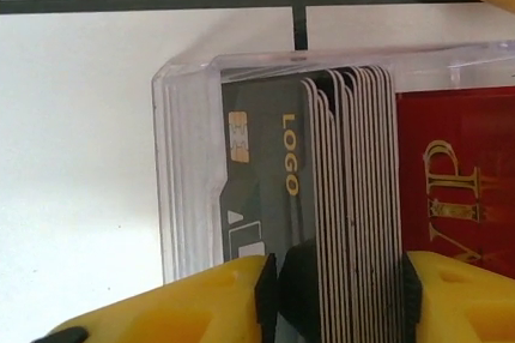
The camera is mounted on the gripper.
Does the direction the gripper faces take it within 2 in of the grey credit cards at [351, 173]? (Y/N) Answer: Y
